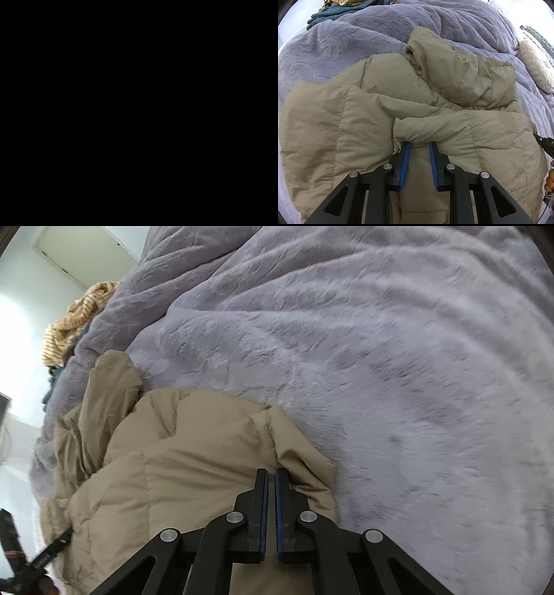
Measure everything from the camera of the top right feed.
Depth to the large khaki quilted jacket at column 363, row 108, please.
3.9 in.
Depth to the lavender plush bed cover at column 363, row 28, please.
5.6 in.
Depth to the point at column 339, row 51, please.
5.4 in.
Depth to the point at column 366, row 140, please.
3.7 in.
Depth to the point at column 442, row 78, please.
5.4 in.
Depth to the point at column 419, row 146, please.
4.6 in.
